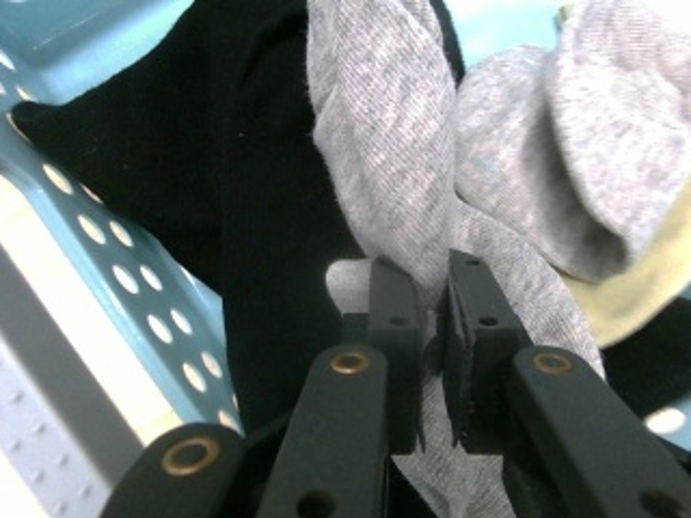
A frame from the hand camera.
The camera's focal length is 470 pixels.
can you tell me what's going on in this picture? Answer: a black two-jawed gripper is closed around some grey fabric above a light blue basket holding black, grey and pale yellow cloth items.
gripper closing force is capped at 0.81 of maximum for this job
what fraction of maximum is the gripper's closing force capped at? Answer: 0.81 of maximum
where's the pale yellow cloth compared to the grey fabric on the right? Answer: it's partly underneath the grey fabric.
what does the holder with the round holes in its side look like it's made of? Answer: it looks like it's made of plastic.
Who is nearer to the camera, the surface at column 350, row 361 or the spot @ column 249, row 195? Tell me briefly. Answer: Looks like the surface at column 350, row 361.
